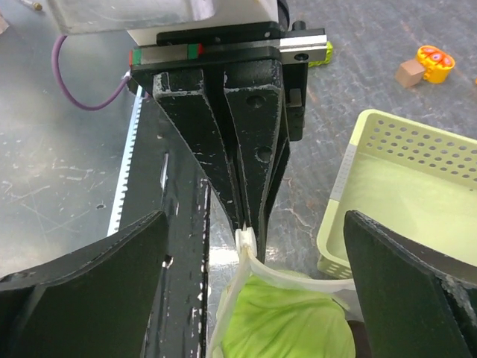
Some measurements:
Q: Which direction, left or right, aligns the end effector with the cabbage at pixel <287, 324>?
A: The cabbage at pixel <287, 324>? right.
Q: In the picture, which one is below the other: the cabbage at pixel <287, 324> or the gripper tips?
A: In the picture, the cabbage at pixel <287, 324> is below the gripper tips.
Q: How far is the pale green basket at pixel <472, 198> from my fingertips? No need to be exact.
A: Approximately 16 in.
